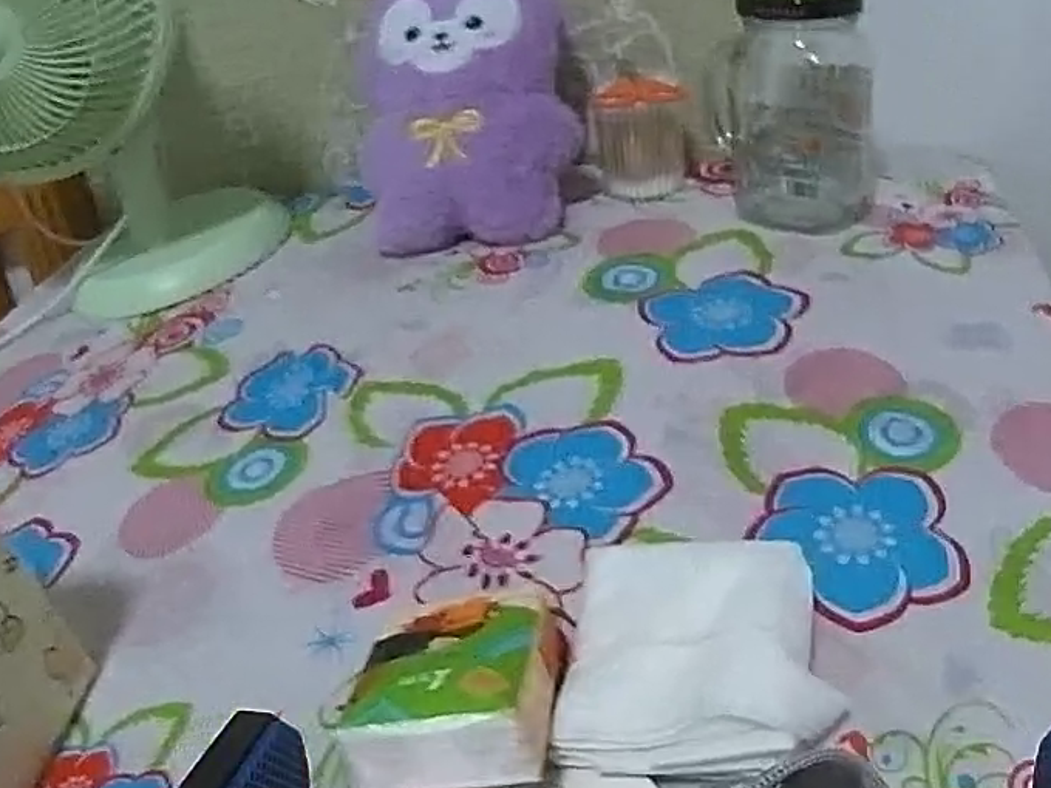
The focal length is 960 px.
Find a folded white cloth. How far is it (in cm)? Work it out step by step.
Pixel: (693, 655)
Opposite edges: (571, 661), (810, 657)
Size in the image = sqrt((810 - 571)**2 + (661 - 657)**2) = 239 px
Real size ~ 6.9 cm
Distance from the camera = focal length * real size / size in the image = 960 * 6.9 / 239 = 27.7 cm
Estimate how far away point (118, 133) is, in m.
0.48
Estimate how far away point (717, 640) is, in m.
0.27
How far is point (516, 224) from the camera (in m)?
0.55
